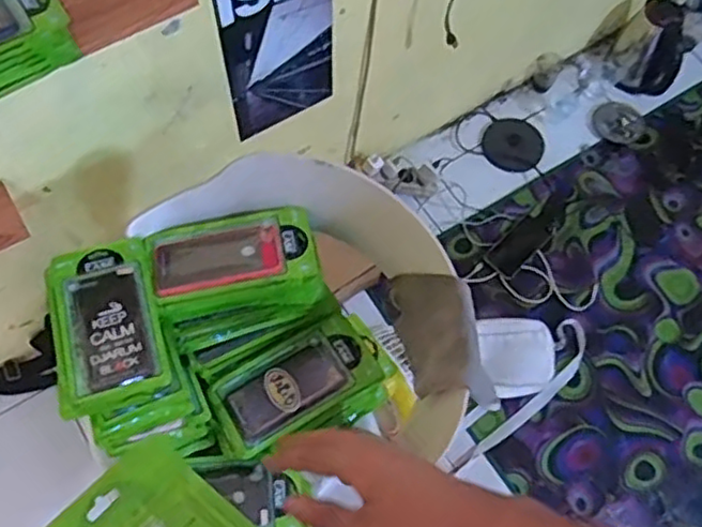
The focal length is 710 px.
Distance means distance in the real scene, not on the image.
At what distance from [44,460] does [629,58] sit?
5.423ft

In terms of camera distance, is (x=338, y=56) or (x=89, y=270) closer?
(x=89, y=270)

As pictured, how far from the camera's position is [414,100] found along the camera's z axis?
5.287 ft

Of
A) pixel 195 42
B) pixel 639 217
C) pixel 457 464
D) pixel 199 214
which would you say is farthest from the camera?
pixel 639 217

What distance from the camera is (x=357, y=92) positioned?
4.618ft

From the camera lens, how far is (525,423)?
144.4 centimetres

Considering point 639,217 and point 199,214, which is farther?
point 639,217

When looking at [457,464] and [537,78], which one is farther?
[537,78]

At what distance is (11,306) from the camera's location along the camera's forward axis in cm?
133.9

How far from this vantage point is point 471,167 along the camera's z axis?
5.490 feet

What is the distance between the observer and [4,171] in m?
1.02

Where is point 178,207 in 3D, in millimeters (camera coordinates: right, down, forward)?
(-221, -72, 897)

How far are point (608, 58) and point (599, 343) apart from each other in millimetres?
759

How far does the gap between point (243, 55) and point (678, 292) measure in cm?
109.9

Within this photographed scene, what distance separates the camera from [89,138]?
3.555 feet

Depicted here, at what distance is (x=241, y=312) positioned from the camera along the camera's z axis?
2.931ft

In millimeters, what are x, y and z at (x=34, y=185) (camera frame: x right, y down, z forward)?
(-488, -120, 1078)

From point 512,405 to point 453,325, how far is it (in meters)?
0.73

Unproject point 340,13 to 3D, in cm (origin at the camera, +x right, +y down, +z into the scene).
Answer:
(-1.8, -41.8, 118.5)

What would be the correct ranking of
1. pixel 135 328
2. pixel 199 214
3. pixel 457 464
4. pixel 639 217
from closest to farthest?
1. pixel 135 328
2. pixel 199 214
3. pixel 457 464
4. pixel 639 217

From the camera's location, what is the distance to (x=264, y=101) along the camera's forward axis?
125.5cm

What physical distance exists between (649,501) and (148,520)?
121.1 centimetres

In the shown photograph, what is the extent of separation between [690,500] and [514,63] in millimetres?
1073
